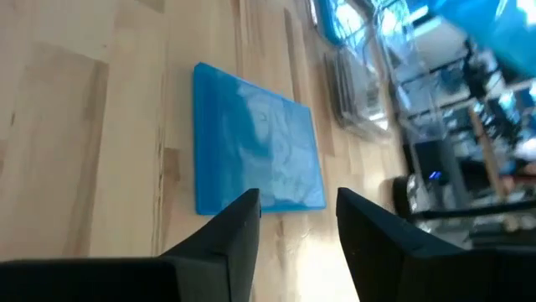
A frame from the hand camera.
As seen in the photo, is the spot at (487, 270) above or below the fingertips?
below
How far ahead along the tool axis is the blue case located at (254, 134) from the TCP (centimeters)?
17.3
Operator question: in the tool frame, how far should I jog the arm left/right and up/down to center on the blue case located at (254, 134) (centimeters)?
2.7 left / 2.6 down
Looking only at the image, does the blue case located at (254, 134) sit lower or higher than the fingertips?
higher
